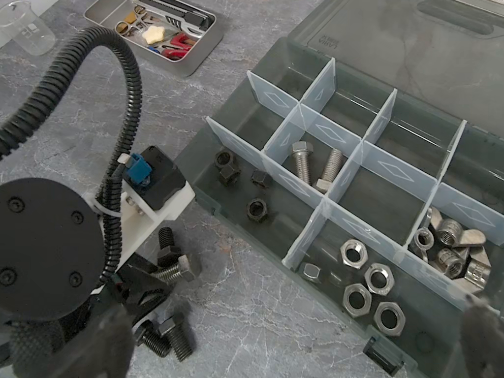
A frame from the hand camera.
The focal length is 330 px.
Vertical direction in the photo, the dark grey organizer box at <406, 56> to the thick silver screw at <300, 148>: down.
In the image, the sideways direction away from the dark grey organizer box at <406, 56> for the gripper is left.
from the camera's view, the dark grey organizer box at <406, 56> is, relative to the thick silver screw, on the right.
